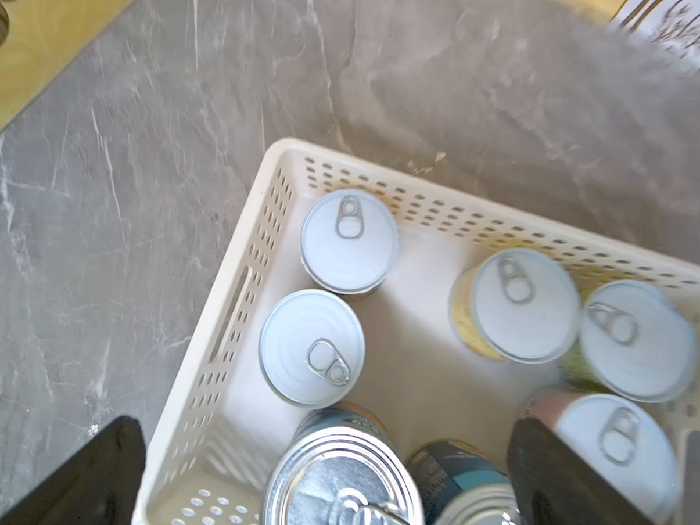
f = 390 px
| range to the white-lidded can at (348, 233) | 29.5 centimetres. |
| width (the white-lidded can at (348, 233)) | 7.2 centimetres. |
| estimated 3D distance, the white perforated basket at (228, 424) to the white-lidded can at (348, 233) | 17.4 centimetres. |
